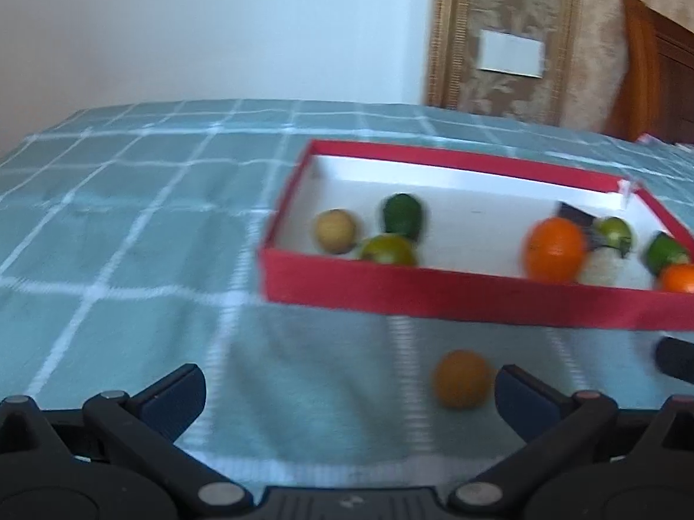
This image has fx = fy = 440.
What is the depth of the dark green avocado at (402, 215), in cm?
28.4
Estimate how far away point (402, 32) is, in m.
0.85
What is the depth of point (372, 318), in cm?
23.0
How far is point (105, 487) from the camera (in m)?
0.06
